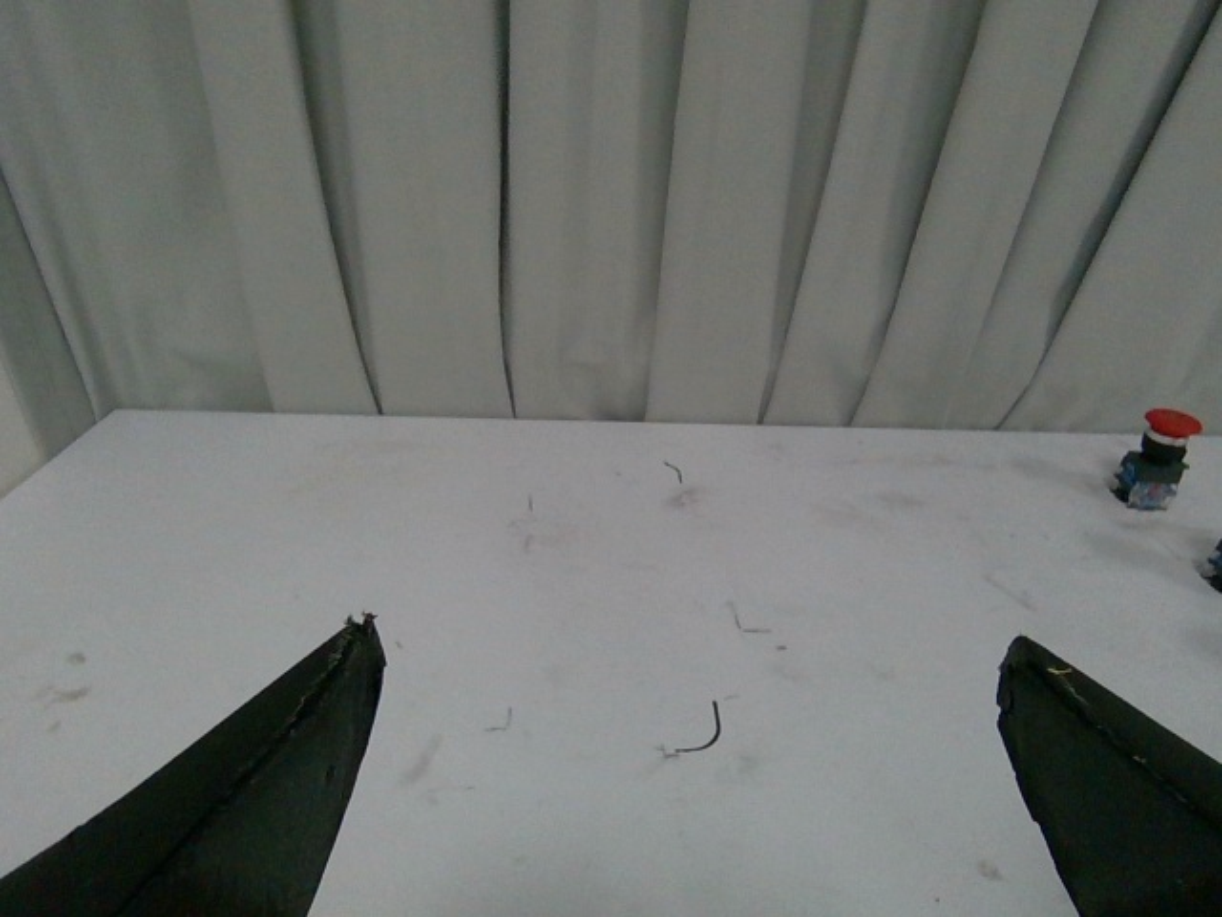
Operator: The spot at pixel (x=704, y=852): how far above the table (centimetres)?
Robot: It's 0.0cm up.
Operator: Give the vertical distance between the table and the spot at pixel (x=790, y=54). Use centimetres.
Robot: It's 30.4cm up.
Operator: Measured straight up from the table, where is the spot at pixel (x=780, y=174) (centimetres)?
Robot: Its height is 22.7cm.
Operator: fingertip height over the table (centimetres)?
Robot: The tips are 25.5cm up.
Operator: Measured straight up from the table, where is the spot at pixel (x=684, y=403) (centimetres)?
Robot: It's 2.7cm up.
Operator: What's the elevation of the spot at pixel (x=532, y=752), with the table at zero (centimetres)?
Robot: Its height is 0.0cm.
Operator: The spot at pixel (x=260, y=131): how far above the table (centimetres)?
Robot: It's 24.5cm up.
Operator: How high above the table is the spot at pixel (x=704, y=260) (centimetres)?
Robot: Its height is 16.0cm.
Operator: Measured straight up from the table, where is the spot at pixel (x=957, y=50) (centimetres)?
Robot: Its height is 31.1cm.
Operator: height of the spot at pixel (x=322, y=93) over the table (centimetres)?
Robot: It's 26.9cm up.
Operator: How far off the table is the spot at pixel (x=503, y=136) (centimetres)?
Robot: Its height is 24.5cm.
